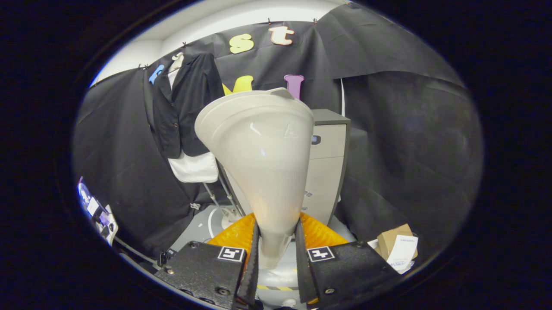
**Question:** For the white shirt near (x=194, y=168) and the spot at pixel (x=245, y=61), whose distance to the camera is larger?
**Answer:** the spot at pixel (x=245, y=61)

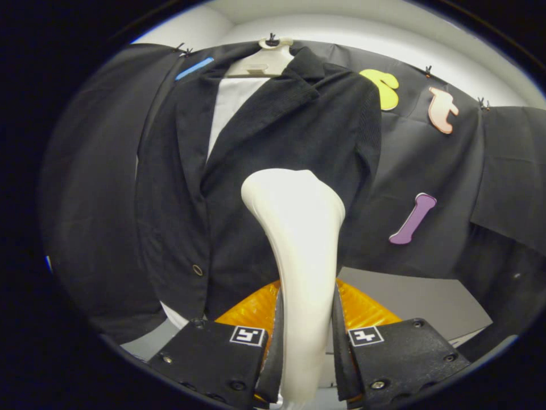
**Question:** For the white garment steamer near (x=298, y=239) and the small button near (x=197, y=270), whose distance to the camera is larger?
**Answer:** the small button

